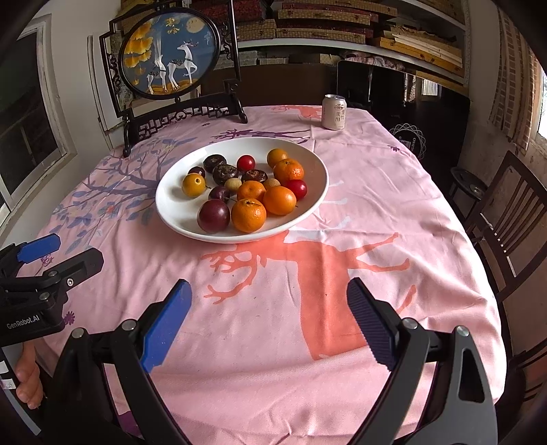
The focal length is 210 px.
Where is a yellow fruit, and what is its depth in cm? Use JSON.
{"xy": [194, 185], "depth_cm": 28.3}
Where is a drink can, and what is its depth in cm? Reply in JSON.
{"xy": [333, 112], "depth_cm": 46.2}
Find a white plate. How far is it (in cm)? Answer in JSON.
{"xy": [170, 212], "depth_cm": 26.1}
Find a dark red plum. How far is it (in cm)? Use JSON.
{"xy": [213, 215], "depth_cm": 23.0}
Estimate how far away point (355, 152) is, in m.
0.39
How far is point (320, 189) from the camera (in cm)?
27.0
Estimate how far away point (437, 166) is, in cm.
104.6
